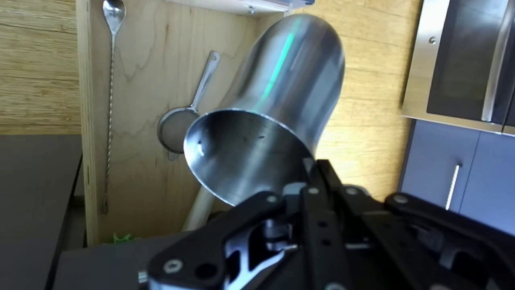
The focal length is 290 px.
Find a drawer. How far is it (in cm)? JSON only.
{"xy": [440, 150], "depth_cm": 139.5}
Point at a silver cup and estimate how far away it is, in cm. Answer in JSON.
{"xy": [251, 140], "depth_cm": 20.1}
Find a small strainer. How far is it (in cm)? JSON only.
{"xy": [178, 119], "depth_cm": 47.1}
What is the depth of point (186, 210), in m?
0.525
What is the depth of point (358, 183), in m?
1.538
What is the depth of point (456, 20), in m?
1.252
